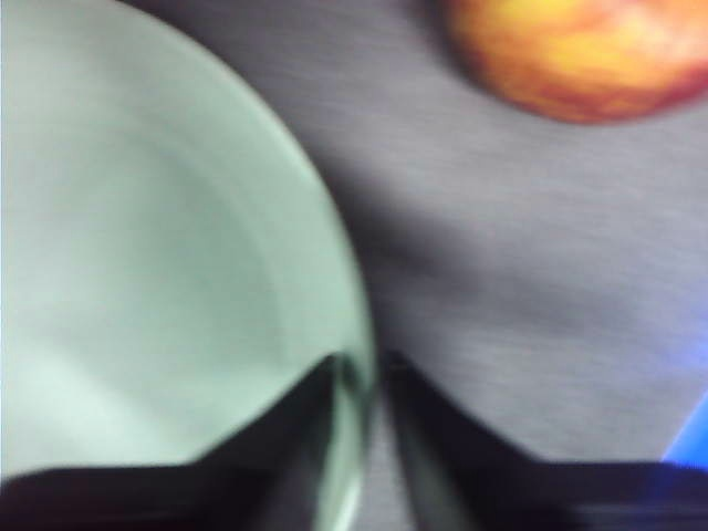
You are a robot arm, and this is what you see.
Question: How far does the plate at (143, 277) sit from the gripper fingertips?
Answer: about 7.2 centimetres

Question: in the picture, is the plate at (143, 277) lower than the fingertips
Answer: no

